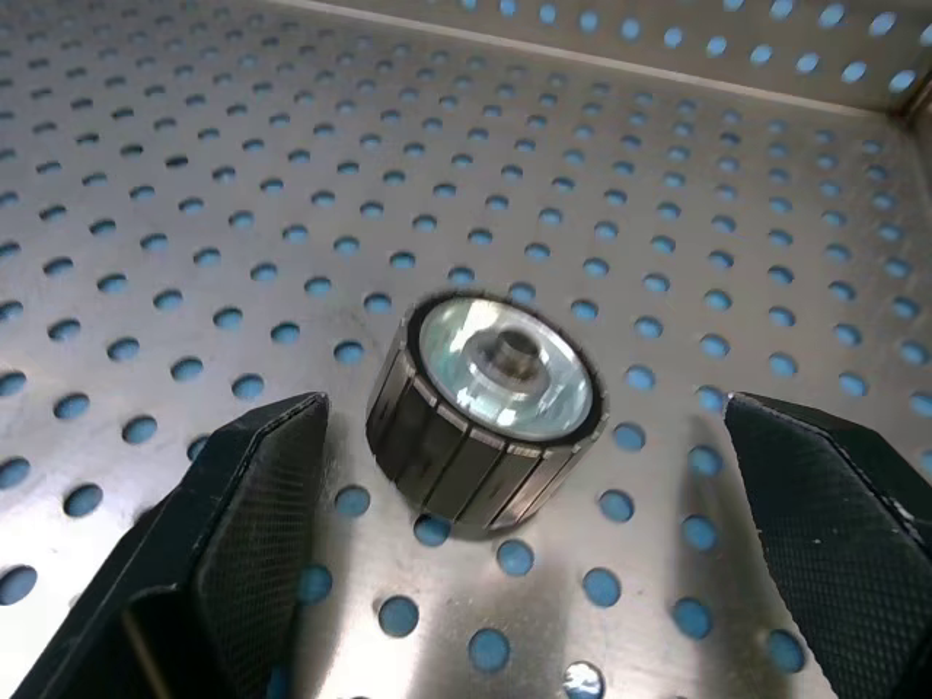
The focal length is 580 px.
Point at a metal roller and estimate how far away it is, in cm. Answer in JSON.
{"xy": [490, 404], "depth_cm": 8.7}
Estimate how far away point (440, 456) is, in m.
0.088
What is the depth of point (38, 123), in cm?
16.9
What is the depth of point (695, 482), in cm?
11.0
